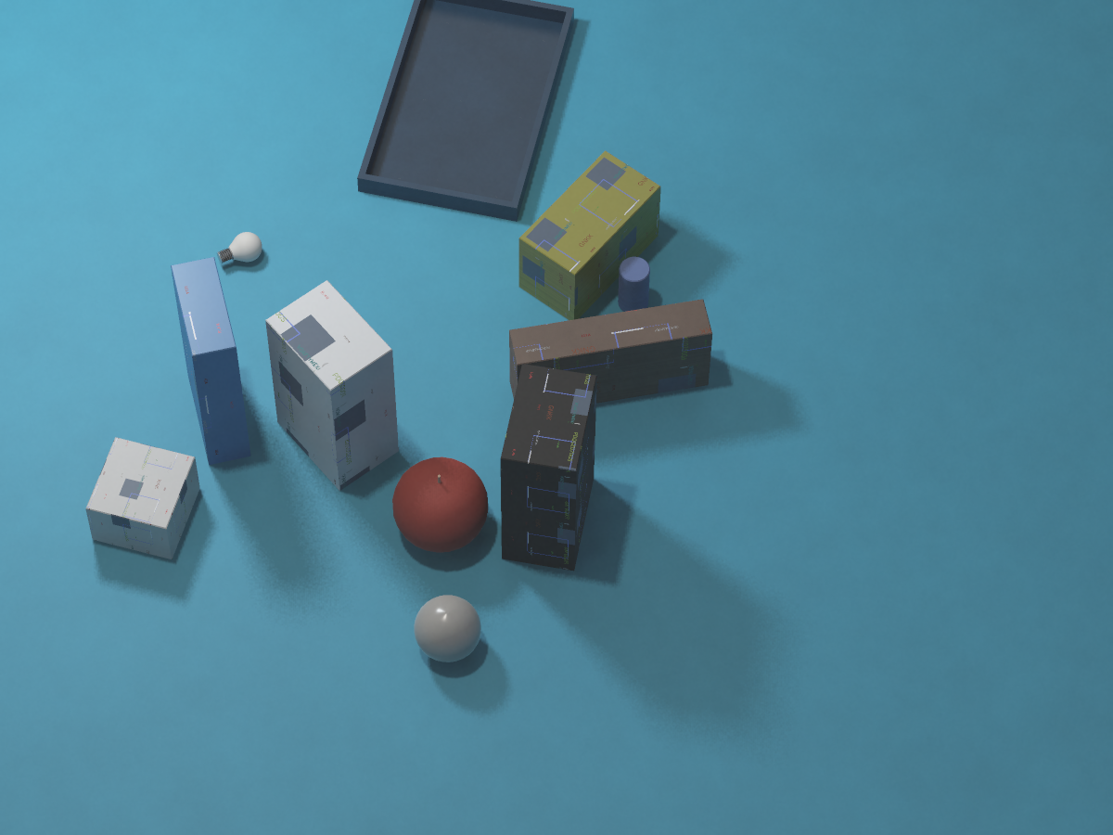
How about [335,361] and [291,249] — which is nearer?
[335,361]

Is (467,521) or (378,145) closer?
(467,521)

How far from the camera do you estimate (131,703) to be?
283.5cm

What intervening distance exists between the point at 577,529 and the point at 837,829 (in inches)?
13.24

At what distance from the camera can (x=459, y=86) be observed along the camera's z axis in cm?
317.9

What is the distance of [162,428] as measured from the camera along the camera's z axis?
2979 mm

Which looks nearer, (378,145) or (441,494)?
(441,494)

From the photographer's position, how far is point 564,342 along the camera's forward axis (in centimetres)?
292.9

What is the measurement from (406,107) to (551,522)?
1.697 ft

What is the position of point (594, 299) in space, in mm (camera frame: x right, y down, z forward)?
(34, -107, 3047)

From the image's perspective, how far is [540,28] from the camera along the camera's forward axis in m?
3.22

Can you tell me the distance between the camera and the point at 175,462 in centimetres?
289.8

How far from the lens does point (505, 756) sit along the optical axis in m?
2.81

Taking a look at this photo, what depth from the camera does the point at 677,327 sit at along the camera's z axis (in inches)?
115.67

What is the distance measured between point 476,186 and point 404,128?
0.310ft

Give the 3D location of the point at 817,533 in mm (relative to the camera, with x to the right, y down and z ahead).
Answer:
(227, 101, 2927)

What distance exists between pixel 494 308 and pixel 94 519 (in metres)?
0.42

